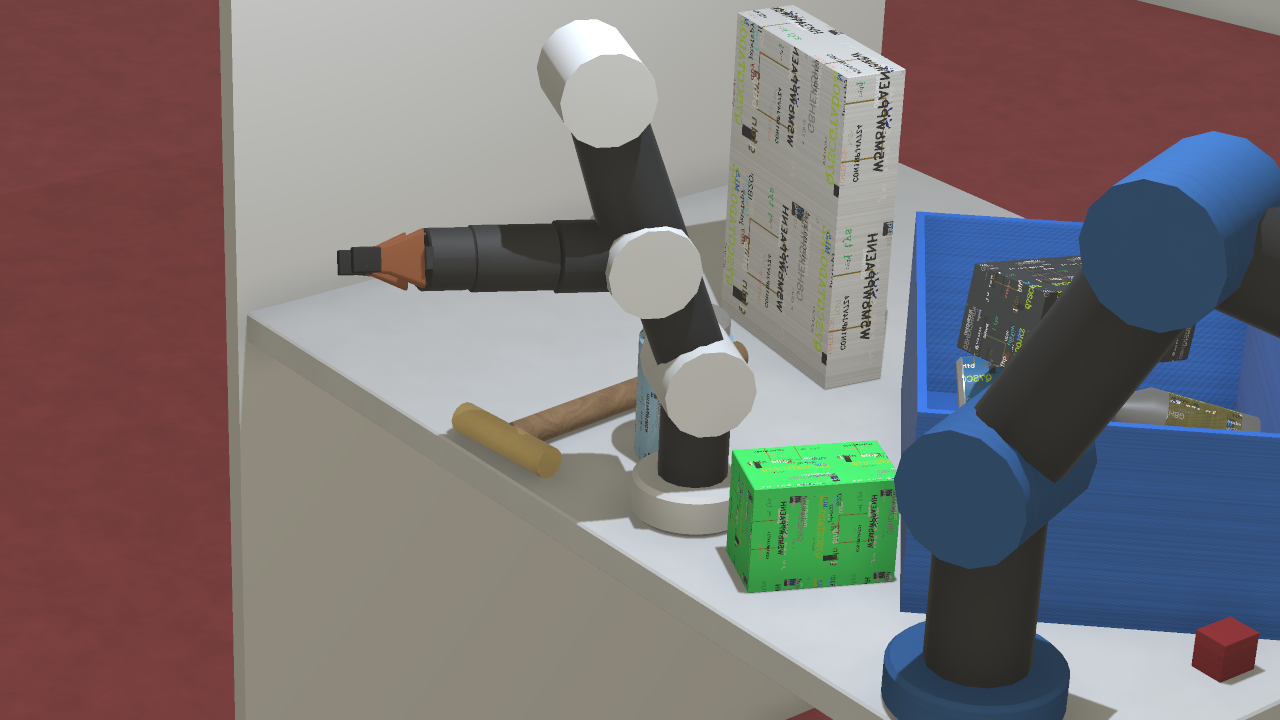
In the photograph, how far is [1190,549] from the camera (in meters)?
2.20

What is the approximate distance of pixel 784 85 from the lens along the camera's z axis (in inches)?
101.08

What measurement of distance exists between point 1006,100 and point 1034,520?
3.46m

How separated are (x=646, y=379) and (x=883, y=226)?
0.28 m

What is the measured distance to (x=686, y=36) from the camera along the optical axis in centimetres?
292.4

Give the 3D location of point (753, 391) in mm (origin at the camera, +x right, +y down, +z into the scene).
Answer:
(89, 25, 2300)

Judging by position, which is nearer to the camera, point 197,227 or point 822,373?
point 822,373

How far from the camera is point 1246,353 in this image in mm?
2535

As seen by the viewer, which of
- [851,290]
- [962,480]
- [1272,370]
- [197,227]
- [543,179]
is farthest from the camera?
[197,227]

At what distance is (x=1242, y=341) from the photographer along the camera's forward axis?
8.365 feet

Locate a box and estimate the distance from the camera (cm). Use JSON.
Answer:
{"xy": [811, 193], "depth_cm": 255.7}

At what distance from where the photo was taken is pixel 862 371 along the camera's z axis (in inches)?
102.64

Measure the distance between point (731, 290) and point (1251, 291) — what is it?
0.90 meters

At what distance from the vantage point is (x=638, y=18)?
9.432 ft

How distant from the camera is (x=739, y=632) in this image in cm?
221.5

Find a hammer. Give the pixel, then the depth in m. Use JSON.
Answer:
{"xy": [546, 424], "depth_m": 2.465}

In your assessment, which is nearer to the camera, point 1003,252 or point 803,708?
point 1003,252

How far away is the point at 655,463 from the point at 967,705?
1.369ft

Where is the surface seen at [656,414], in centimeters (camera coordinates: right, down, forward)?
(1.4, 4.5, 241.3)
